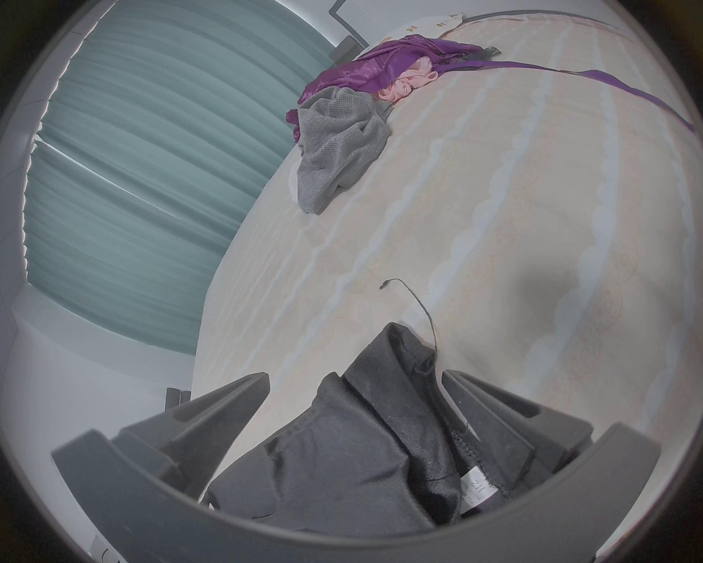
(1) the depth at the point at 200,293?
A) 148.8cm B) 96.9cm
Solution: A
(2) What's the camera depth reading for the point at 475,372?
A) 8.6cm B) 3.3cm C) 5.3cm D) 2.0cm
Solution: A
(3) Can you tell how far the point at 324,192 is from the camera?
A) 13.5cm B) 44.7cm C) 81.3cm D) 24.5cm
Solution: D
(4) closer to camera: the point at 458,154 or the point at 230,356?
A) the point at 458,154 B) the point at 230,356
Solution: A
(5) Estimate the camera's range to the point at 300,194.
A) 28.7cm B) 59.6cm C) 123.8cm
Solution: A
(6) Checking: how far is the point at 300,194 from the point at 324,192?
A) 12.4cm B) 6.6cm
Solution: B
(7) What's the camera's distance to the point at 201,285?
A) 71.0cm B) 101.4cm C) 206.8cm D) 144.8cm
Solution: D
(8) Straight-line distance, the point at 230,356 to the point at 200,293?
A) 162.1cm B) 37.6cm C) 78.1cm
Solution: A
